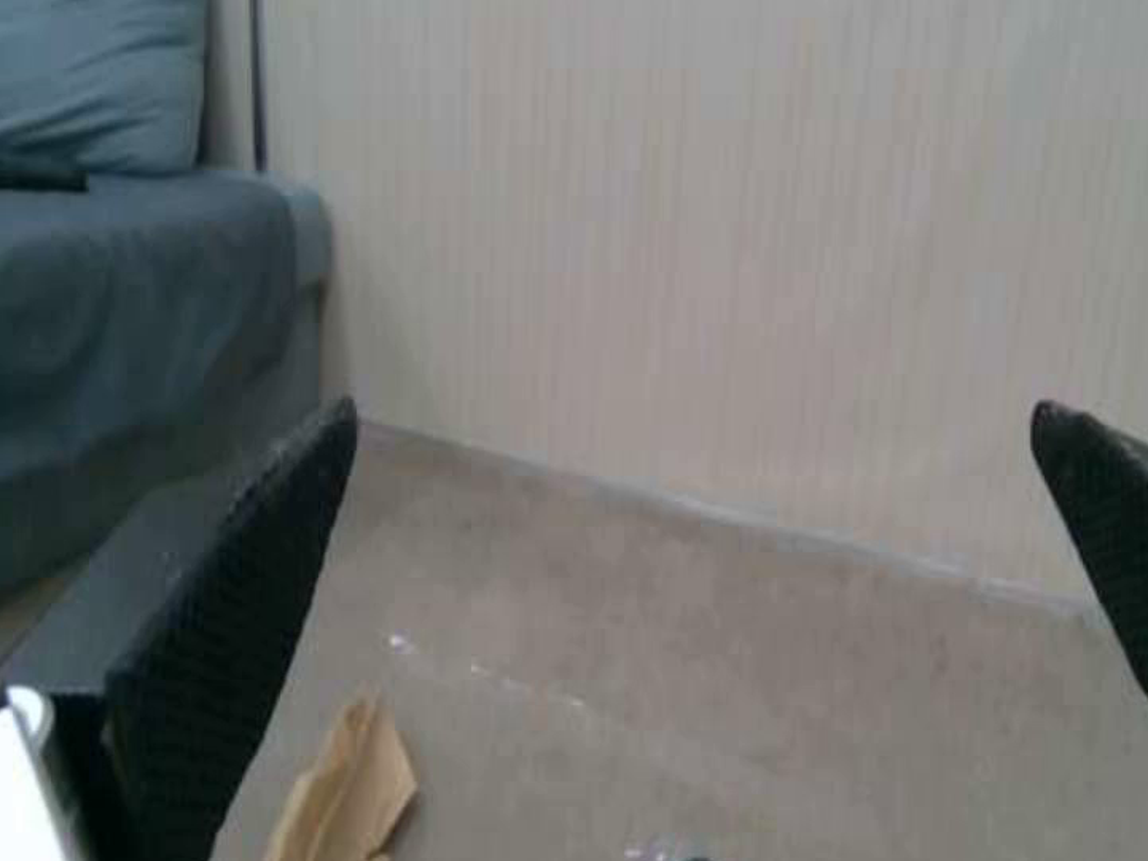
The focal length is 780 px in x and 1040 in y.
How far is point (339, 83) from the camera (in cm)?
116.1
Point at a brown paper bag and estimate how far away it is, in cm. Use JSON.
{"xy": [331, 834], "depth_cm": 58.7}
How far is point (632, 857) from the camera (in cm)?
60.6
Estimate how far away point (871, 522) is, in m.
1.068
